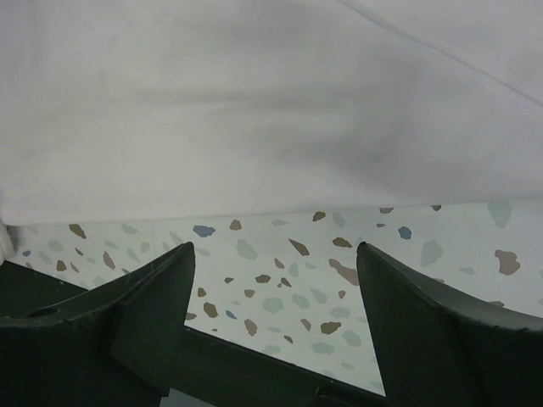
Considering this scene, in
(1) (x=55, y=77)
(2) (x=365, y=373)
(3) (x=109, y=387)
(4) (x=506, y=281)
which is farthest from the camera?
(2) (x=365, y=373)

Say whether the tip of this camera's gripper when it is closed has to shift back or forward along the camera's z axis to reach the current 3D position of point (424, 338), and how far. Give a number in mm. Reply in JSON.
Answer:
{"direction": "back", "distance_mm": 69}

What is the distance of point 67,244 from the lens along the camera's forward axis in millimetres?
329

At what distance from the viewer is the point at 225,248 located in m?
0.266

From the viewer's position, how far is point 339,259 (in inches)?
9.33

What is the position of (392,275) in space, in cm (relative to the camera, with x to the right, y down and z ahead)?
(3.5, 2.1, 10.3)

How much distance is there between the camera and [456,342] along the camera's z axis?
0.217ft

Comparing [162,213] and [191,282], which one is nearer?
[191,282]

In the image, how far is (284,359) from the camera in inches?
12.18

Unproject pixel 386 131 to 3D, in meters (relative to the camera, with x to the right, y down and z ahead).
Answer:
(0.060, -0.043, 0.186)

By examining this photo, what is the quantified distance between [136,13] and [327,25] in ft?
0.379

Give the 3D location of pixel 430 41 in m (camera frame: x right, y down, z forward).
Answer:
(0.074, -0.081, 0.159)

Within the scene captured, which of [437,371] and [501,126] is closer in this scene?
[437,371]

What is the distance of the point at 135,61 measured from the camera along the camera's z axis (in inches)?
8.34

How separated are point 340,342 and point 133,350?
0.224 metres

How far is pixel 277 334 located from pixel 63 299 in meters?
0.253

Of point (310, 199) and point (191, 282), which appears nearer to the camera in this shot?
point (191, 282)

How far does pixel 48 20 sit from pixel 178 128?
0.108 metres

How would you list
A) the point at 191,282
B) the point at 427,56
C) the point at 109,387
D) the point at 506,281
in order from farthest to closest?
1. the point at 506,281
2. the point at 427,56
3. the point at 191,282
4. the point at 109,387

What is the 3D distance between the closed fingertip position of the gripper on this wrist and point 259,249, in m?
0.108

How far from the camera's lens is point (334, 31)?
6.69 inches

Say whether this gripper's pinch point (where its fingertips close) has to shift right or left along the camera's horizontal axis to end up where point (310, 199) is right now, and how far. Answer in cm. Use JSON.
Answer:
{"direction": "right", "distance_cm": 2.2}

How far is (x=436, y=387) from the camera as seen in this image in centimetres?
7.5

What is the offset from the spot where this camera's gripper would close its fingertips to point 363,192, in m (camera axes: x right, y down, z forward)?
(0.054, -0.028, 0.058)

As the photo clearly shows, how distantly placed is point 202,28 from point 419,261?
0.643 ft

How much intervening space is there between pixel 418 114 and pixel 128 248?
0.261 meters

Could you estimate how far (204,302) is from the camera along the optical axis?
12.04 inches
